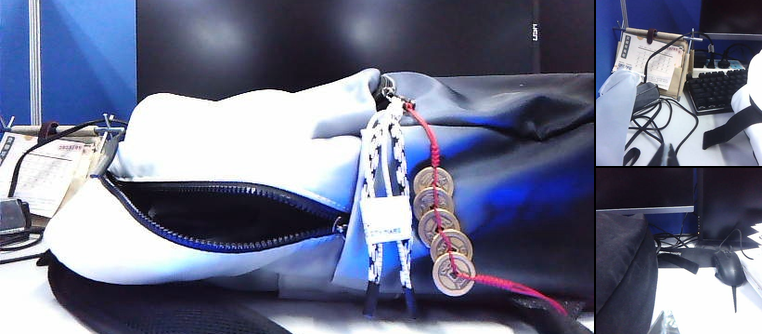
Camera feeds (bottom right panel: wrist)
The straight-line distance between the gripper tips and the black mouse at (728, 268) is 28.5 cm.
